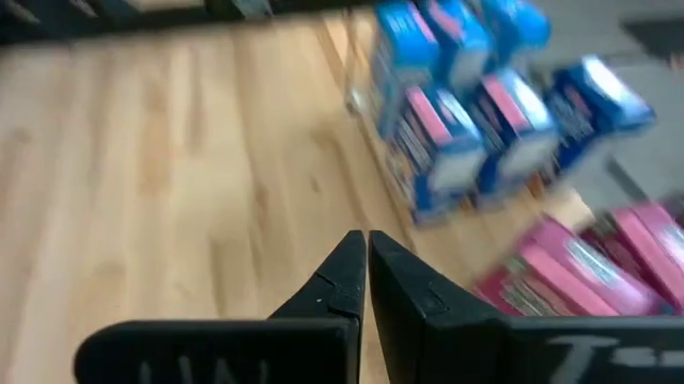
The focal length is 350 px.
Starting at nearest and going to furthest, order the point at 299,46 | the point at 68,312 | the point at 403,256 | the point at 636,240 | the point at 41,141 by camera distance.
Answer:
the point at 403,256 → the point at 636,240 → the point at 68,312 → the point at 41,141 → the point at 299,46

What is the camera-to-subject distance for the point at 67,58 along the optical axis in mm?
558

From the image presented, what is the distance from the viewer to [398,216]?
0.407m

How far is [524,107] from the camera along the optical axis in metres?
0.271

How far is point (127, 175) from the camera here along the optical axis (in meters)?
0.429

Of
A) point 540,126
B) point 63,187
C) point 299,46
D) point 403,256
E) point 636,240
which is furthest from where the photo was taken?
point 299,46

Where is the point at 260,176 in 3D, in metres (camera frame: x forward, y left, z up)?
(0.434, 0.099, 0.017)

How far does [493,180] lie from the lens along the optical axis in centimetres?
30.5

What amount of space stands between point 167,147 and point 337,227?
0.252 metres

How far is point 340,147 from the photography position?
46.4 centimetres

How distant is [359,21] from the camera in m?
0.638

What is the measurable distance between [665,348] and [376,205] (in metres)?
0.378

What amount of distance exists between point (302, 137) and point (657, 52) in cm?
260.6

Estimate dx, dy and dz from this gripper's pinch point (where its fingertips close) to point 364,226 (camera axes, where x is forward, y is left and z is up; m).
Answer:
(0.289, -0.019, -0.023)

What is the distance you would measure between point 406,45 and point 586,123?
0.169 meters

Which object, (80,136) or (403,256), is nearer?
(403,256)

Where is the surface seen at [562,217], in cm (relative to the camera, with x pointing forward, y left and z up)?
(36.1, -23.4, -2.8)

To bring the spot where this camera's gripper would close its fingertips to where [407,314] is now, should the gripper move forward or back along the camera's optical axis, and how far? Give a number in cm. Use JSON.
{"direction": "back", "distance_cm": 4.2}

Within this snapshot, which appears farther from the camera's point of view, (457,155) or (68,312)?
(68,312)

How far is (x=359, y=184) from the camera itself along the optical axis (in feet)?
1.418

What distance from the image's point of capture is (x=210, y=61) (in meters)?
0.560

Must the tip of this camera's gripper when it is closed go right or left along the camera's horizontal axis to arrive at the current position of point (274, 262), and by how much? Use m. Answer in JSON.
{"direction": "left", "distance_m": 0.080}

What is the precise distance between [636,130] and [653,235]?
0.113 meters

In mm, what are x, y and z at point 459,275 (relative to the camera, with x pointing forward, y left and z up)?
(321, -111, -79)

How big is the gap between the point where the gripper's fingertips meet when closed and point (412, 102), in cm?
19.3

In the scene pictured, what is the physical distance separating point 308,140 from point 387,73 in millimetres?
158

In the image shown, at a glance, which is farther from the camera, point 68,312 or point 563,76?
point 68,312
